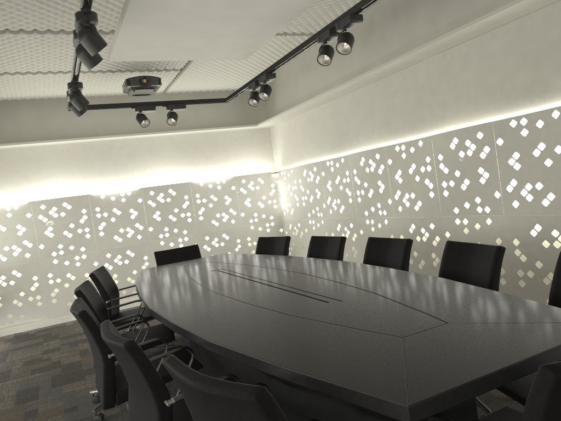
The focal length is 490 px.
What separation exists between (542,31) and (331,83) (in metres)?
2.43

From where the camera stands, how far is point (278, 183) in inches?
258

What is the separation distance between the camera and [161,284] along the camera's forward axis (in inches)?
123

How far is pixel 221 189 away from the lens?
6242mm

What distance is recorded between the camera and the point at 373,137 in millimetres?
4653

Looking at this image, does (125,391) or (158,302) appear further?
(158,302)

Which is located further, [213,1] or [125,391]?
[213,1]

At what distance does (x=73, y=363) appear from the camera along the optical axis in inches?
155

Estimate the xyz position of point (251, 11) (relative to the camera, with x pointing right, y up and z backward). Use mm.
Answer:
(-163, 1106, -2706)

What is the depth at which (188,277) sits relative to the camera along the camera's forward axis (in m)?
3.24

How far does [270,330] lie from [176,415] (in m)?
0.48

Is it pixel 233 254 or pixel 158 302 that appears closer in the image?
pixel 158 302

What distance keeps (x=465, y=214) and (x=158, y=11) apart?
2585mm

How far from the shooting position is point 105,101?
19.0 ft

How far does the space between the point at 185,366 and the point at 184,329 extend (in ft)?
2.51

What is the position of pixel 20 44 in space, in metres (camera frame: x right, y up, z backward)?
(-1.93, 1.23, -3.61)

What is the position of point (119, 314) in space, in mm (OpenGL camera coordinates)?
(-1251, -805, -3768)

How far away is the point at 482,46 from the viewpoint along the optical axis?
3.40 m

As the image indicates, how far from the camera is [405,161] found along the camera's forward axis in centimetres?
420

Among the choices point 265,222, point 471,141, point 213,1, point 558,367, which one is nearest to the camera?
point 558,367

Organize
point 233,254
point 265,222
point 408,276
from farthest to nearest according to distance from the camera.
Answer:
point 265,222 → point 233,254 → point 408,276

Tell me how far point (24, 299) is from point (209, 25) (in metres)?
3.95

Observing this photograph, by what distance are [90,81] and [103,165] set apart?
3.87 ft
